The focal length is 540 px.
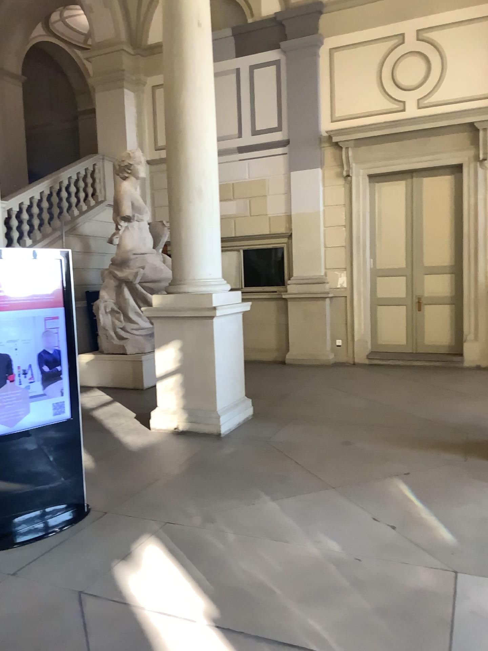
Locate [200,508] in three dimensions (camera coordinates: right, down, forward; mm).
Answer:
(-287, 1297, 3678)

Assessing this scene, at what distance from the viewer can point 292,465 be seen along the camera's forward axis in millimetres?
4488

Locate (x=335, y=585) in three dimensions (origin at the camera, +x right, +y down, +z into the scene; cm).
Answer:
(47, 135, 272)

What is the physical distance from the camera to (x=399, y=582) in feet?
8.93

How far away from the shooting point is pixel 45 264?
3.54 metres

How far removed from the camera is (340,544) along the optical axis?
3.12 m

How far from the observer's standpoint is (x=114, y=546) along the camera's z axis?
3.19 metres

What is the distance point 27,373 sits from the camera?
3535mm

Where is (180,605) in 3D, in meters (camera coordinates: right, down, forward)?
(-0.30, 1.39, 2.61)

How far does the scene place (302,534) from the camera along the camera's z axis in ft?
10.7

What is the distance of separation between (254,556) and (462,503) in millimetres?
1540

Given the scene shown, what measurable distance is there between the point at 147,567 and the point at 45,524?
2.68 ft

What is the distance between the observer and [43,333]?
358cm

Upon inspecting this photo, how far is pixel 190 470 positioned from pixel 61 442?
1227 mm

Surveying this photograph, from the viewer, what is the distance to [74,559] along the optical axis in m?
3.06
